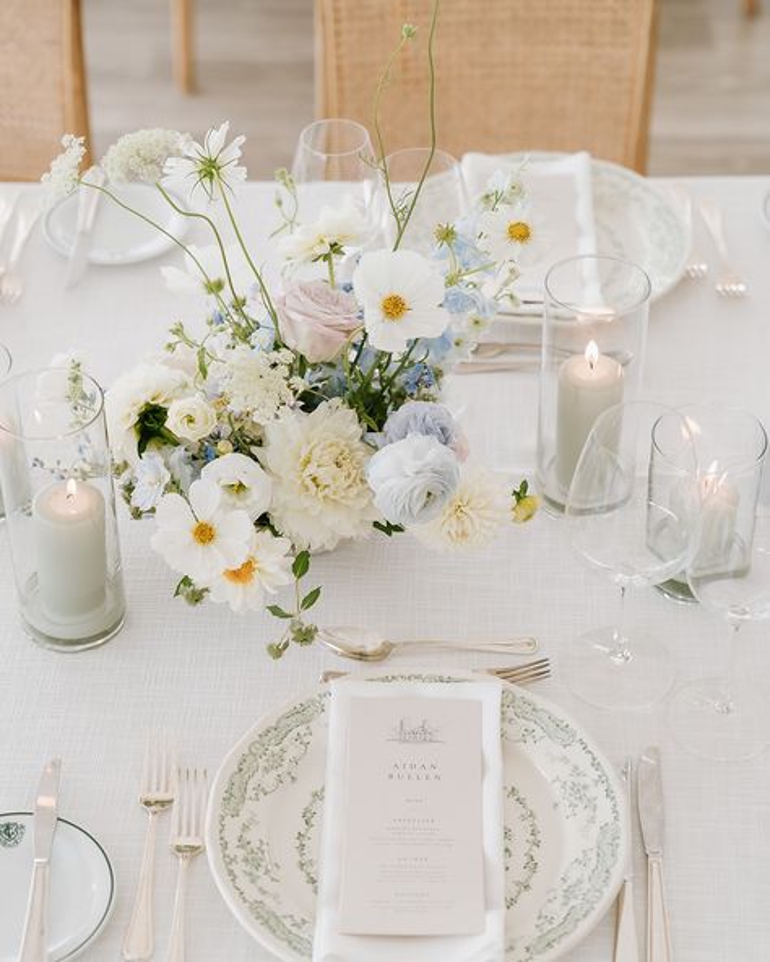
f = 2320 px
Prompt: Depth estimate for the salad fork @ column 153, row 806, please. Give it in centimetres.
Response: Estimated at 150.6 centimetres.

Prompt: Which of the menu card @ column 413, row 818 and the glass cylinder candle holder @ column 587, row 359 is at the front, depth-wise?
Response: The menu card is nearer the lens.

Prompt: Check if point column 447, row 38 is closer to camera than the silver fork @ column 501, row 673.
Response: No

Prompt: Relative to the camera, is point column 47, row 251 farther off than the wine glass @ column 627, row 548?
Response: Yes

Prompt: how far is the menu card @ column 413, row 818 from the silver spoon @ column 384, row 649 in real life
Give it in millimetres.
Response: Estimated: 160 millimetres.

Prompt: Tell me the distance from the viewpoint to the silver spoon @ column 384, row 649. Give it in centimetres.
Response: Looks like 161.1 centimetres.

